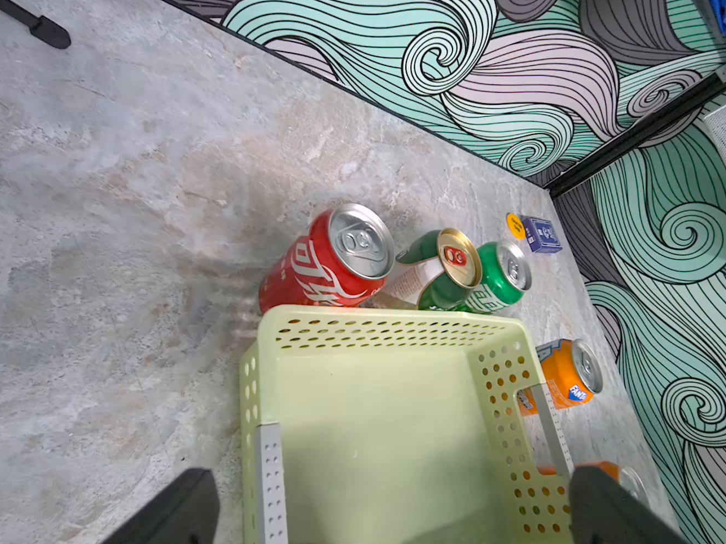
Query: Lateral offset, tool tip to the orange can seen at (569, 360)?
Options: 0.179 m to the right | 0.179 m to the left
Result: 0.179 m to the right
Query: The basket seen at (378, 394): still ahead of the fingertips after they advance 0.5 m in the direction they face?
Options: Yes | No
Result: No
Query: Which way should I jog the tool to line it up with the basket seen at (378, 394), left or right?
Options: left | right
Result: left
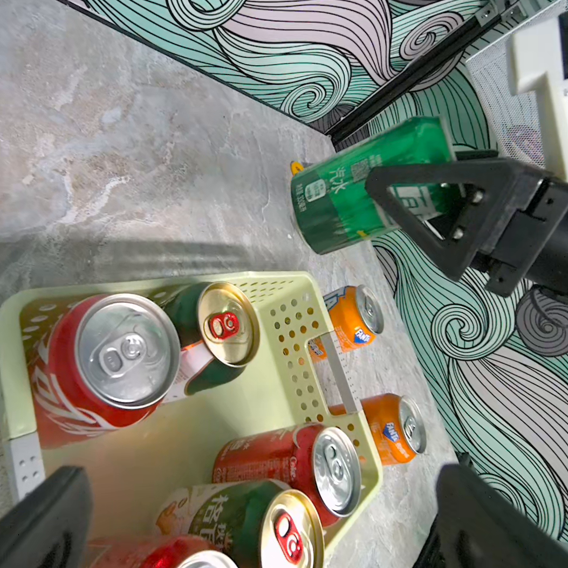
Query: Lateral offset, tool tip to the green can seen at (339, 216)?
Options: 0.056 m to the right | 0.056 m to the left
Result: 0.056 m to the right
Query: The basket seen at (141, 461): still ahead of the fingertips after they advance 0.08 m in the direction they face?
Options: Yes | No
Result: Yes
Query: Which way should I jog the tool to line it up with the basket seen at (141, 461), left or right?
Options: right | left
Result: left
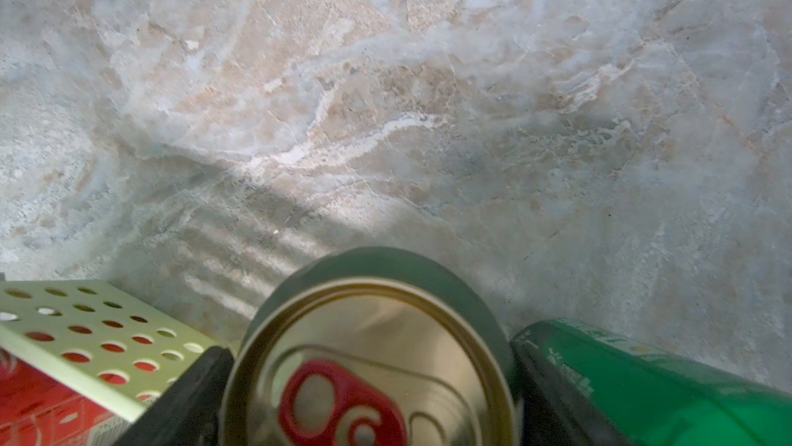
Query: Lateral offset, tool tip to the green can seen at (744, 443)?
Options: 0.067 m to the left | 0.067 m to the right
Result: 0.067 m to the right
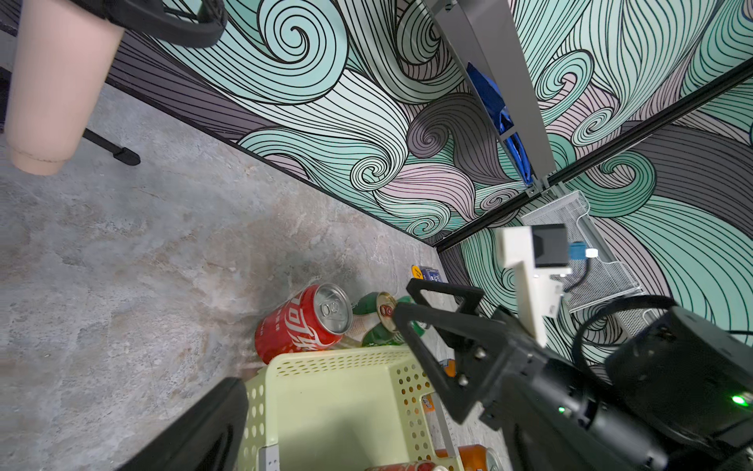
Query: Lateral offset, tool tip to the basket seen at (335, 411)?
Options: 0.048 m to the right | 0.048 m to the left
Result: 0.048 m to the left
